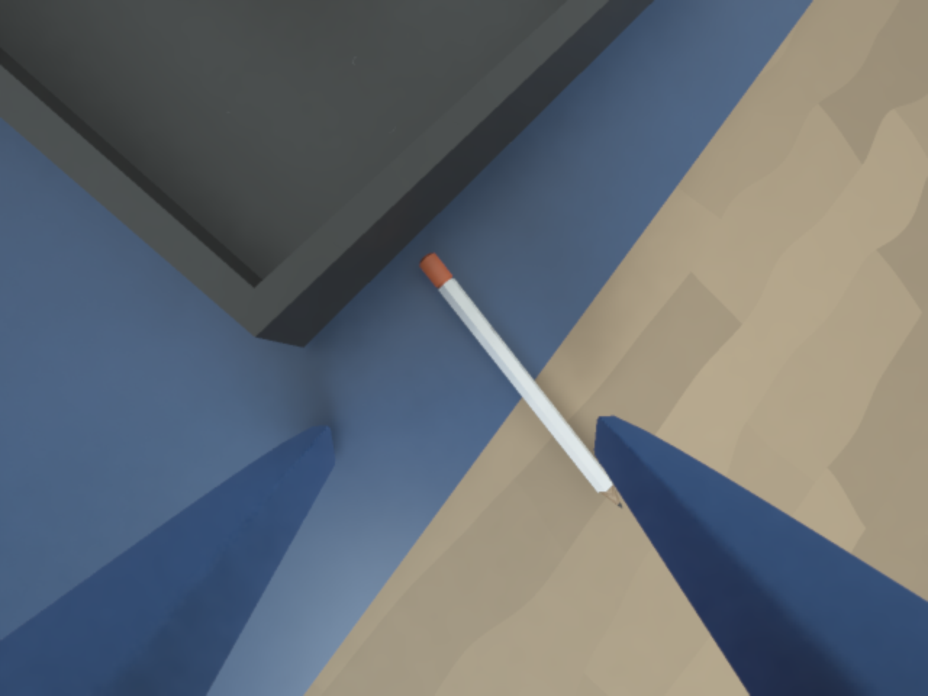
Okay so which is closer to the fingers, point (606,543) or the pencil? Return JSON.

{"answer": "pencil"}

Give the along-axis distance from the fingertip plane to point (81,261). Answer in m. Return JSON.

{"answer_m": 0.012}

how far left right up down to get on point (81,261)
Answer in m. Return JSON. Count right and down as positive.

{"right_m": -0.116, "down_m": -0.055}

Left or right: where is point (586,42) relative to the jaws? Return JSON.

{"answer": "right"}

